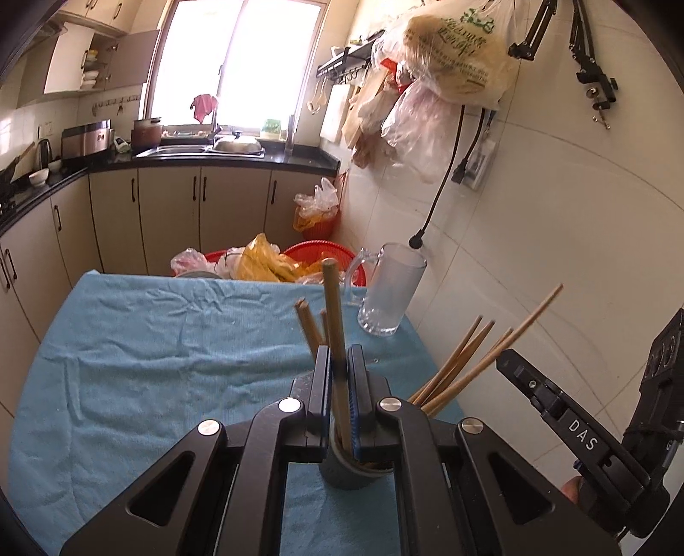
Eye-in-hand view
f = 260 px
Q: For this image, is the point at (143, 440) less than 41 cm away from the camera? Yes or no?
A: Yes
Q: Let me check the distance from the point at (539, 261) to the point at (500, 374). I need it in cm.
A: It's about 22.0 cm.
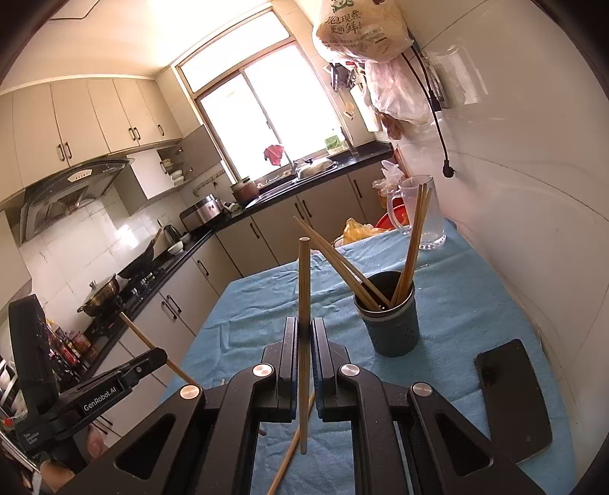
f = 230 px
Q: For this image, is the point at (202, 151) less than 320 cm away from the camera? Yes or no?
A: Yes
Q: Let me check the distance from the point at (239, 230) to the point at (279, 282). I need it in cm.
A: It's about 118.4 cm.
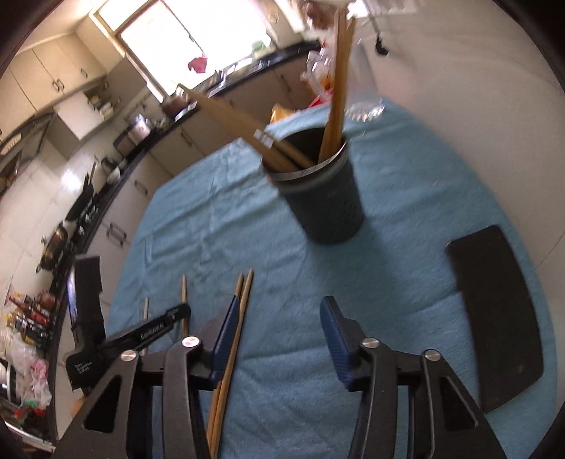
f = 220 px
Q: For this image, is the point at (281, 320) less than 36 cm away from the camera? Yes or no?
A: Yes
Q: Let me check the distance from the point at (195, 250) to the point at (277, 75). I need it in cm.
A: It's about 126.0 cm.
